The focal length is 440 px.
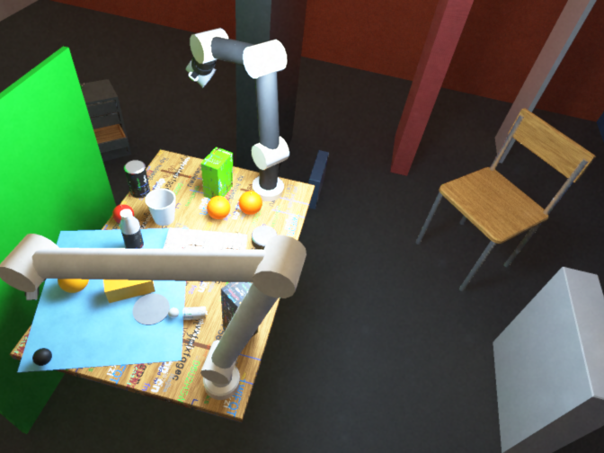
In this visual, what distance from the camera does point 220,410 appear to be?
1.070 m

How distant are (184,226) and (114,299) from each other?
33.2cm

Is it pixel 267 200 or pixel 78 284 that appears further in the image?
pixel 267 200

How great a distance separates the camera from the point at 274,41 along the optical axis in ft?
4.107

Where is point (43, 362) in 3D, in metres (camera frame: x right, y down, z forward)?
(-0.638, 0.336, 1.072)

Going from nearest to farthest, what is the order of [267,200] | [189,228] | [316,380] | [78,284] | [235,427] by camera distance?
[78,284] → [189,228] → [267,200] → [235,427] → [316,380]

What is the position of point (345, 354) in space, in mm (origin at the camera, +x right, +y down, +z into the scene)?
(213, 628, 2142)

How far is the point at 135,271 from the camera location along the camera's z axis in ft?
2.306

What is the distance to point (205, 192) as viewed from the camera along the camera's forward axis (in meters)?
1.529

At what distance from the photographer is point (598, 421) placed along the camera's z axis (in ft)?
5.002

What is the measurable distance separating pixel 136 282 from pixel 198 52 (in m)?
0.721

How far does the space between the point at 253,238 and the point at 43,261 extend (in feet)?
2.403

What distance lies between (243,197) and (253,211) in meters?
0.059

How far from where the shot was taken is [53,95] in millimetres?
1448

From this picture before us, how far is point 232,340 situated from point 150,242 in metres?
0.643

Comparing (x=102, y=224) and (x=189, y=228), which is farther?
(x=102, y=224)

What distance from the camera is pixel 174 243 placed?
53.82 inches

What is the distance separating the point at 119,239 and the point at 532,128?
6.567ft

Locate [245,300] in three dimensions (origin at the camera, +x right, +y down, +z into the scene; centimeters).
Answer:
(-10.0, 13.2, 77.5)

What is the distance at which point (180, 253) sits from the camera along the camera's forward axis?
0.703 m

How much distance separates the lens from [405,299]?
7.861ft

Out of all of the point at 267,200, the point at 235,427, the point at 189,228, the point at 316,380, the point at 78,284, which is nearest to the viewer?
the point at 78,284
